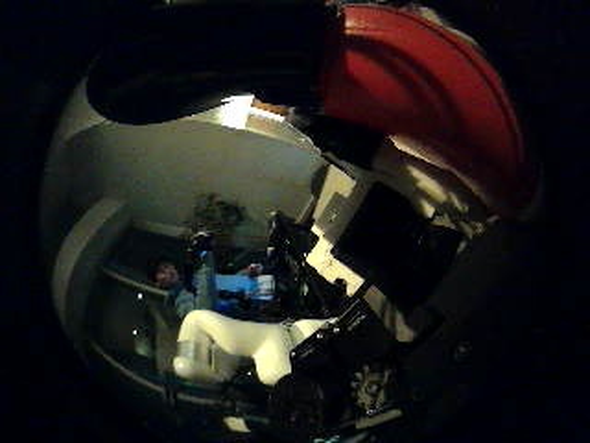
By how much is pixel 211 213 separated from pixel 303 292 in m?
1.893

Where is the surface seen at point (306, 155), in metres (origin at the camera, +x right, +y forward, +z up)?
(0.177, 1.697, 0.806)

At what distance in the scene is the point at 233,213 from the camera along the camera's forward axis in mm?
2035

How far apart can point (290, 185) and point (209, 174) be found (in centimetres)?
110.6

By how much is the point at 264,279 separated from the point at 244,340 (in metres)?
0.712

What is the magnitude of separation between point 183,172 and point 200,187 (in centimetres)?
30.7

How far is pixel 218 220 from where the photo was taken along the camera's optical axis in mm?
2064

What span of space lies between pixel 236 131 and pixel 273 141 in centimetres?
44.1

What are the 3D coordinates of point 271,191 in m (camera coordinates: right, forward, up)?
(-0.300, 1.930, 0.387)

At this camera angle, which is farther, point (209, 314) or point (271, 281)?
point (271, 281)

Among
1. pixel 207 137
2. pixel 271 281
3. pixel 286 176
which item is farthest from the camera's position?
pixel 286 176

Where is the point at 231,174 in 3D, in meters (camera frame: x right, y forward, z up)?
(-0.795, 1.656, 0.567)

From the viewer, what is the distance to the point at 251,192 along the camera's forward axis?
6.195 feet

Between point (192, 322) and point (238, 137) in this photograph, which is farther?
point (238, 137)

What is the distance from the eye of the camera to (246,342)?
0.217 metres

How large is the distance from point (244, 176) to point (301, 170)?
2.491 ft

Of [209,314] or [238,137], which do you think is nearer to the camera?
[209,314]

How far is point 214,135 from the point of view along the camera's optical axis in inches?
51.47

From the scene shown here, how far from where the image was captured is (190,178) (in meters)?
1.549

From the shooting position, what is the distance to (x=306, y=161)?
174.7 centimetres

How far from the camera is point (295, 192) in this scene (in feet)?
6.651

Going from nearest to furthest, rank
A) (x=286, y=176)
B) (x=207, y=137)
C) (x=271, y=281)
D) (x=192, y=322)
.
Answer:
(x=192, y=322), (x=271, y=281), (x=207, y=137), (x=286, y=176)

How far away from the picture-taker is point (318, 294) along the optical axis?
551mm
